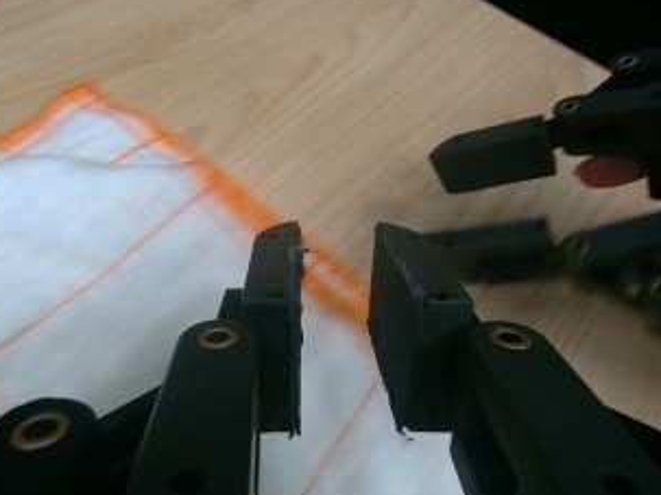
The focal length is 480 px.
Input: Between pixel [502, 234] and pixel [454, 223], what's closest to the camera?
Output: Pixel [502, 234] is nearer.
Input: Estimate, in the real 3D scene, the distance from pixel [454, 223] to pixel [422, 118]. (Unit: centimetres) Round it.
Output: 7cm
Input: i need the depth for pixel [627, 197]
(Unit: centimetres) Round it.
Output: Depth: 25cm.
